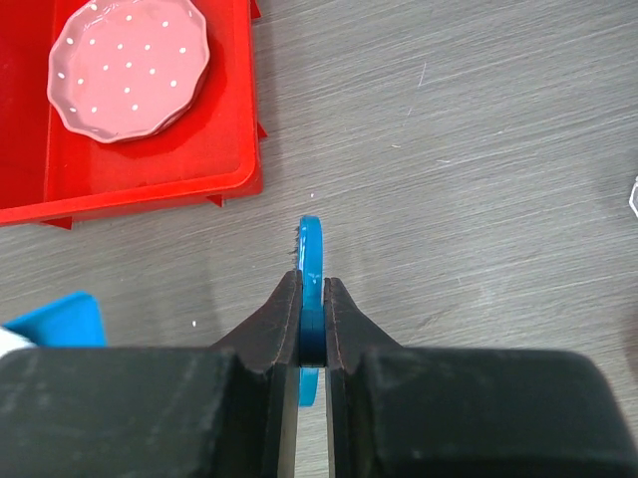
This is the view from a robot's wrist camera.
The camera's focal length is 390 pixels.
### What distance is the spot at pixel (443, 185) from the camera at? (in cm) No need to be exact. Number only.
37

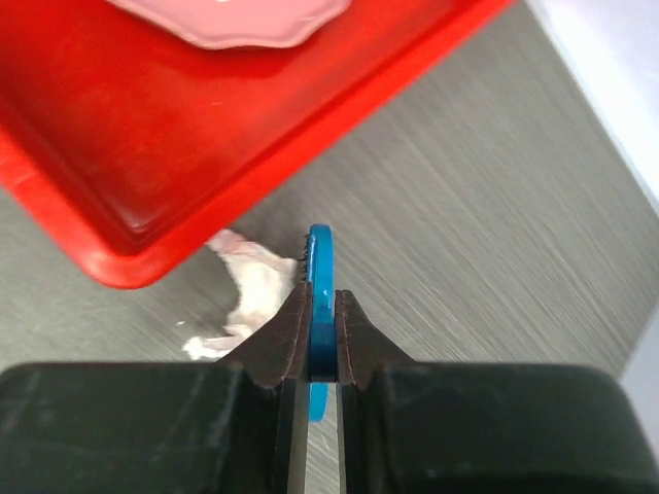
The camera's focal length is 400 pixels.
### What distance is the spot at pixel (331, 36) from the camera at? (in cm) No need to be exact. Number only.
28

